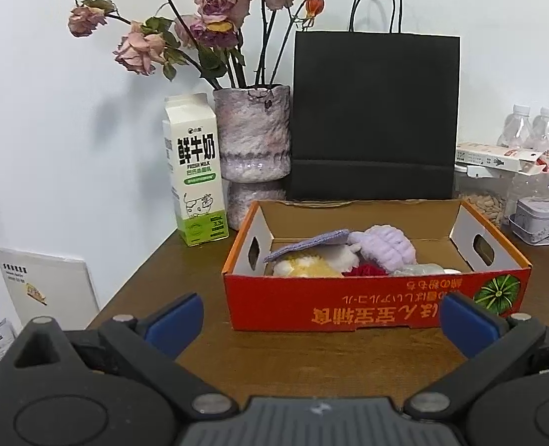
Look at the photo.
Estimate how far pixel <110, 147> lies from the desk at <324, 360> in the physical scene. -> Estimated: 64.4 cm.
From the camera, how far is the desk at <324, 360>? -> About 34.1 cm from the camera.
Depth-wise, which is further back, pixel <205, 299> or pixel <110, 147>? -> Farther: pixel <110, 147>
